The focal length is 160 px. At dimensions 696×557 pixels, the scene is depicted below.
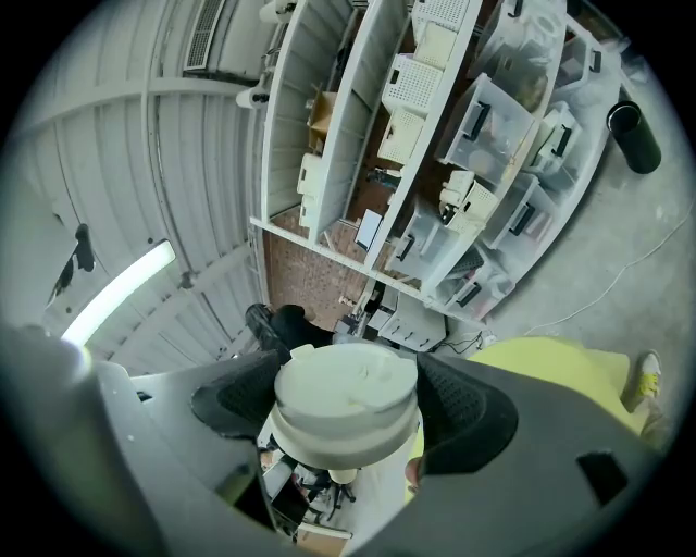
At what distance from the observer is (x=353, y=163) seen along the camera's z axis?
117.2cm

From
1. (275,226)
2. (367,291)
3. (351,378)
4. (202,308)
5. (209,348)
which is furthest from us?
(209,348)

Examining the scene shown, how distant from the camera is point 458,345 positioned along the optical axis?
1.23 metres

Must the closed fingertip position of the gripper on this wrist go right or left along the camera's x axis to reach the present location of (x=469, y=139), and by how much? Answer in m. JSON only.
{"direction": "right", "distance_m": 0.485}

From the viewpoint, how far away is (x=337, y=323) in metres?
2.30

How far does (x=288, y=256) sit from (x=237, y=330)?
2.33 meters

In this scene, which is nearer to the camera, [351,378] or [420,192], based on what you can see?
[351,378]

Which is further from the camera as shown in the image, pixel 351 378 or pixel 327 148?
pixel 327 148

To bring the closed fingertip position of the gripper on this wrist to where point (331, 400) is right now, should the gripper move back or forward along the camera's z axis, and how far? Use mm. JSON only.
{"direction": "back", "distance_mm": 51}

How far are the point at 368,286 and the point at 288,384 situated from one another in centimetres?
154.5

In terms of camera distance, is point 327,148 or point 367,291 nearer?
point 327,148

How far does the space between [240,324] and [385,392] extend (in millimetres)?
4055

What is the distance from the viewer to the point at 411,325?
1.43m

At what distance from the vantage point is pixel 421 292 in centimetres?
106.2

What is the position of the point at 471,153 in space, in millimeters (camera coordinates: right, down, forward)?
(514, -501, 492)

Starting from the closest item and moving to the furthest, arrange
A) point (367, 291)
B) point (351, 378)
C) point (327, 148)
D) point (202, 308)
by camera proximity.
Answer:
point (351, 378) → point (327, 148) → point (367, 291) → point (202, 308)

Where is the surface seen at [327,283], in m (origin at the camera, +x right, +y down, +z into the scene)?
(-0.268, 0.118, 2.271)

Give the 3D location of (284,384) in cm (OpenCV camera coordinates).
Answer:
(-2.8, 4.9, 6.3)

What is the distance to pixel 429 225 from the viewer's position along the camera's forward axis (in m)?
0.84

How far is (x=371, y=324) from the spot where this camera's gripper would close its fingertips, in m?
1.66

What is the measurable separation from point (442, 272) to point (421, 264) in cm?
14.1

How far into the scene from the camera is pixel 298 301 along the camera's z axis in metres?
2.80

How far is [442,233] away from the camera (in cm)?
86.0

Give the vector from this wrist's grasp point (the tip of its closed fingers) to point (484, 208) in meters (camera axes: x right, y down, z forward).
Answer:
(0.610, -0.346, 0.464)

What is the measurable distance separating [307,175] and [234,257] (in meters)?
1.86

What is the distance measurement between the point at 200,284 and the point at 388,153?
233.6 centimetres

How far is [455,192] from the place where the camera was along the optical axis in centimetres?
61.6
